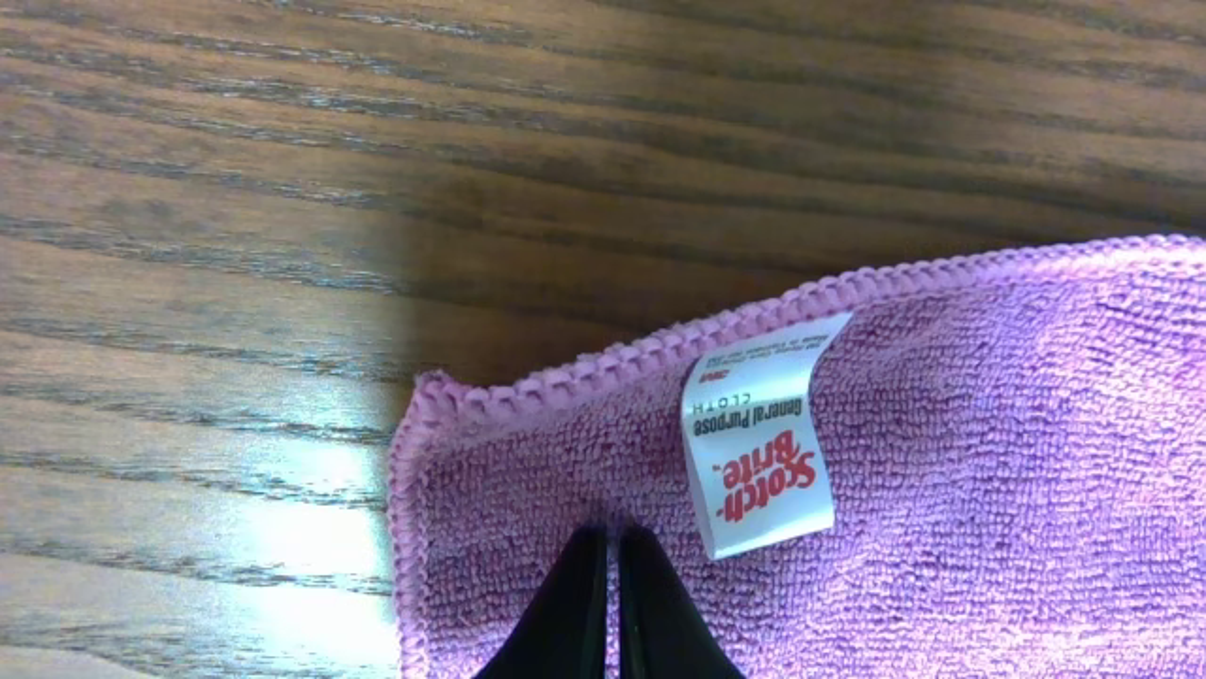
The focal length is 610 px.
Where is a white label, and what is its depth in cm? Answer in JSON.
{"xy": [756, 463], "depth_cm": 8.7}
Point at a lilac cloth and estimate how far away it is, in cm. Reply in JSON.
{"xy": [1007, 564], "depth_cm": 9.8}
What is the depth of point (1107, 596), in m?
0.102
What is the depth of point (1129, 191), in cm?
9.5
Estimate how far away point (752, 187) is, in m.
0.089
